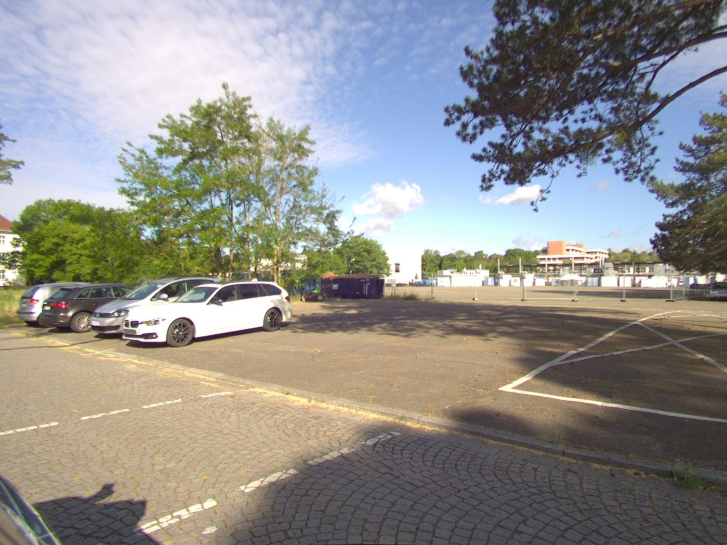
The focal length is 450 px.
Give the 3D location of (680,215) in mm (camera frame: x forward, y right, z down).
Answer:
(41637, 29347, -5084)

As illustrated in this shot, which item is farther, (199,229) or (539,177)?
(199,229)

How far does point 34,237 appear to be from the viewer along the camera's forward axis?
7339 centimetres

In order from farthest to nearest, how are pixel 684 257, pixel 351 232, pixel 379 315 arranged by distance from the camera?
1. pixel 684 257
2. pixel 351 232
3. pixel 379 315

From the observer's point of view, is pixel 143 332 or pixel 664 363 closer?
pixel 664 363

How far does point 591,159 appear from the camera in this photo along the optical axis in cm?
1037

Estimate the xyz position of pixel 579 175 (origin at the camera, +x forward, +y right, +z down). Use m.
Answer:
(11.74, 5.62, -2.44)

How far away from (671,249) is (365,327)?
38.1m

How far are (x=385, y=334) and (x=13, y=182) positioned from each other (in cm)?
7117

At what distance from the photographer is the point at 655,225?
38.9 meters

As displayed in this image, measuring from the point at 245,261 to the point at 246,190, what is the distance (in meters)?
4.40

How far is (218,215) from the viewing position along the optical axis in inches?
775

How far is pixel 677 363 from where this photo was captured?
24.3 ft

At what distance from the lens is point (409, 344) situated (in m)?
10.2

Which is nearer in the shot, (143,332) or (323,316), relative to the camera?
(143,332)

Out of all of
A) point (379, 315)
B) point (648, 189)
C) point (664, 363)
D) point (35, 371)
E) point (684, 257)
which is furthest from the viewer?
point (648, 189)

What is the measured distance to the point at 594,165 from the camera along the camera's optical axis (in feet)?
33.8

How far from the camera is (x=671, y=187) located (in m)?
40.8

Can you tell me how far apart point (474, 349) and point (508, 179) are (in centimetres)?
502

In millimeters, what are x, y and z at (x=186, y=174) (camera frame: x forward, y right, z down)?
(22211, -8638, -4661)

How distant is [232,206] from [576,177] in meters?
16.7

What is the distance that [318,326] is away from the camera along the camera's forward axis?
14.3 m

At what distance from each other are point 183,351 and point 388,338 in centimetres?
480
